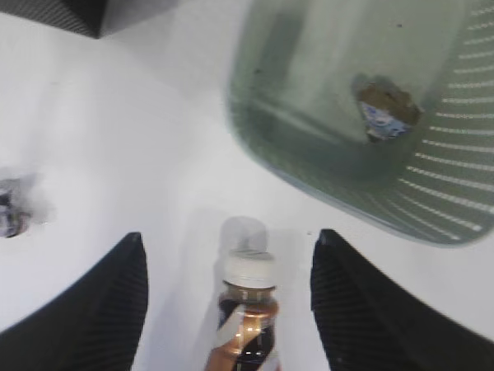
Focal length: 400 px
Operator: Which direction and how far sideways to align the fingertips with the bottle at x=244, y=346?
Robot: Right by 1.0 centimeters.
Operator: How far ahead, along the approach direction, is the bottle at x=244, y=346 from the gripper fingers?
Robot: 6.7 centimeters.
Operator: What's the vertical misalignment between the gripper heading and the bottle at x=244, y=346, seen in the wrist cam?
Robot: Down by 12.2 centimeters.
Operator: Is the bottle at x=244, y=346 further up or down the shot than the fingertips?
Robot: Down.
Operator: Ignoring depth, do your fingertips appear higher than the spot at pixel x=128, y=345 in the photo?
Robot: Yes.
